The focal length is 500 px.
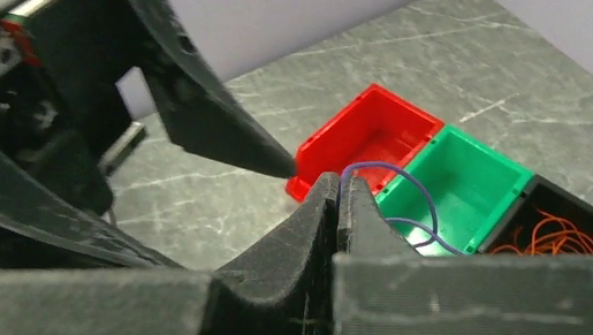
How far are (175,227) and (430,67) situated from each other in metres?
0.443

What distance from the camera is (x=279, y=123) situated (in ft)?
2.487

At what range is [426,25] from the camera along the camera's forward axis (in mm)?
829

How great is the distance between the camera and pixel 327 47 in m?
0.839

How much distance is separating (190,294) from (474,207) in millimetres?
621

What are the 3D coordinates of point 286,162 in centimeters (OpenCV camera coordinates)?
(-0.4, -0.3, 25.1)

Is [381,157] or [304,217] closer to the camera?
[304,217]

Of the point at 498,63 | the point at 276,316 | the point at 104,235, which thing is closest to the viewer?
the point at 276,316

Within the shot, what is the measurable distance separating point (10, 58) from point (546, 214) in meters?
0.524

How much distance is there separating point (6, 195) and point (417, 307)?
17.9 centimetres

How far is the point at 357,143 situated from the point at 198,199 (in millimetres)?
228

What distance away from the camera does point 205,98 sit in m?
0.240

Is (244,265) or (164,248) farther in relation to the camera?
(164,248)

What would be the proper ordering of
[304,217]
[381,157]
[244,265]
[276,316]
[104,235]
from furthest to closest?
[381,157], [104,235], [304,217], [244,265], [276,316]

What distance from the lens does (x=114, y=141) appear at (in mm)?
262

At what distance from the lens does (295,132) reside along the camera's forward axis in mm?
742

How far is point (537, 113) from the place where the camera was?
0.676 m

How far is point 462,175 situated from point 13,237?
527 mm

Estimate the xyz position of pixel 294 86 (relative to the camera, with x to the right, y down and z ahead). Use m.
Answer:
(-0.002, -0.129, 0.800)

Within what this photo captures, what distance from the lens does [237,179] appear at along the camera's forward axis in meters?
0.711

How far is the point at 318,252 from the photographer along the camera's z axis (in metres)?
0.093

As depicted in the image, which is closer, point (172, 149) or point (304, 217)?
point (304, 217)

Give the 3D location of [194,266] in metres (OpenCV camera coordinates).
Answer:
(-0.122, 0.120, 0.646)
